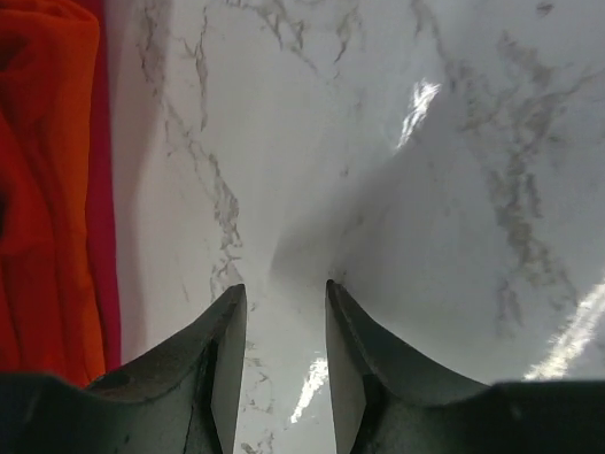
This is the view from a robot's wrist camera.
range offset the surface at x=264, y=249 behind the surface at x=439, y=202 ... 1.3 inches
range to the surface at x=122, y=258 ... 7.9 inches
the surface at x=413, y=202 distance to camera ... 5.1 inches
